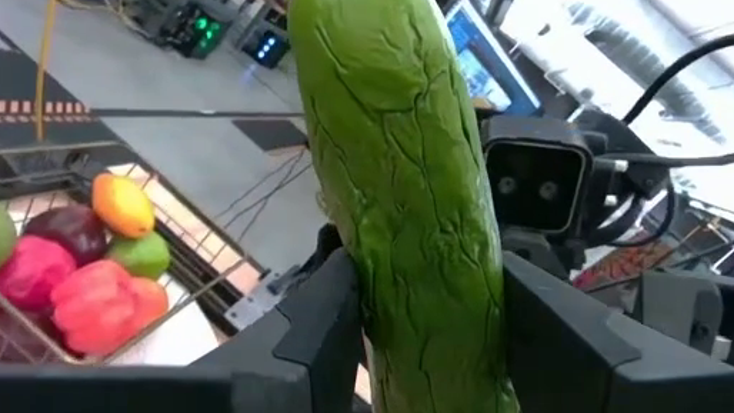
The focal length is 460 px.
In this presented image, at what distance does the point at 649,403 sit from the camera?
5.1 centimetres

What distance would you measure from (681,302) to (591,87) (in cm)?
467.8

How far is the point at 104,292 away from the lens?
1.309 ft

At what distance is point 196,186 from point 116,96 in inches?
33.17

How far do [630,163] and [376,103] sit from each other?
222 millimetres

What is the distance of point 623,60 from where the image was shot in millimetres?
3963

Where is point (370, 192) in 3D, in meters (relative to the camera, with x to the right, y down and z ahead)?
(0.001, -0.003, 0.083)

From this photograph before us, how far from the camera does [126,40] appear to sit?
377.5 cm

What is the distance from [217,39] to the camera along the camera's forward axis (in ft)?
15.714

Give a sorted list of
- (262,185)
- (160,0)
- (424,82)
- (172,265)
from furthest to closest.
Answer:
1. (160,0)
2. (262,185)
3. (172,265)
4. (424,82)

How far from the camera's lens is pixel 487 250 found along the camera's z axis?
8.7cm

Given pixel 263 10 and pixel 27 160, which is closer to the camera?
pixel 27 160

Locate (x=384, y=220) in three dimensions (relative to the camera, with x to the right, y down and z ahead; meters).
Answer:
(0.003, 0.003, 0.084)

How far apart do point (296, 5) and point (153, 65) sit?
13.836 feet

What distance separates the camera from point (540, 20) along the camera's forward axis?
4.314 metres

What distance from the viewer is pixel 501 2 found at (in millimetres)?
3742

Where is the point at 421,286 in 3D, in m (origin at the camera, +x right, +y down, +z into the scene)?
(0.010, 0.015, 0.086)

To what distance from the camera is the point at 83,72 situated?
2886 millimetres

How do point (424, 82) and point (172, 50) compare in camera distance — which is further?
point (172, 50)

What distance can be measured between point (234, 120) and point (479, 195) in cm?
418.3

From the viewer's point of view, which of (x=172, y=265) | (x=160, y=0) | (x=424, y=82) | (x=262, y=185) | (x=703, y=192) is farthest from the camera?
(x=160, y=0)

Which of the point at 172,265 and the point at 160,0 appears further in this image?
the point at 160,0

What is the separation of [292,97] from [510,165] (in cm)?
582.1
